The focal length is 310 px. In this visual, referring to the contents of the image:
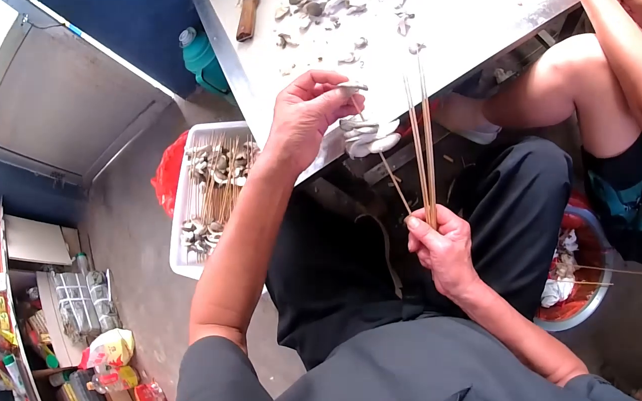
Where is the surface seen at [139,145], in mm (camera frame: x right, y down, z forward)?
(-838, -235, 1220)

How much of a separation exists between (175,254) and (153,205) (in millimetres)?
612

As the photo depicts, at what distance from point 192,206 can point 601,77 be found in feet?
2.643

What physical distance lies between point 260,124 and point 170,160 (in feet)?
1.759

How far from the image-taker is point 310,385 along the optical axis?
10.46 inches

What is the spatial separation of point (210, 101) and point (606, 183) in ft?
4.203

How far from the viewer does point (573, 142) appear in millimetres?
633

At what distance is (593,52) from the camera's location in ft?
0.839

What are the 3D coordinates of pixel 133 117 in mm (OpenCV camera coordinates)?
(-846, -352, 1158)

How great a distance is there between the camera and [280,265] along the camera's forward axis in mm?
466

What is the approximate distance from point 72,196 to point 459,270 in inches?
68.54

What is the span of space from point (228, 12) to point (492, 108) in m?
0.576

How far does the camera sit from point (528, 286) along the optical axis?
13.80 inches

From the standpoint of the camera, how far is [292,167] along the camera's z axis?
34.5 cm

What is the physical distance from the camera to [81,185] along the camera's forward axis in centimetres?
127.0

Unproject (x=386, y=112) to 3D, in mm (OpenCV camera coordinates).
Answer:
(85, -114, 382)

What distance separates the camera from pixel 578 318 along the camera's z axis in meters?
0.436

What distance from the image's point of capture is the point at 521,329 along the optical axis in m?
0.297
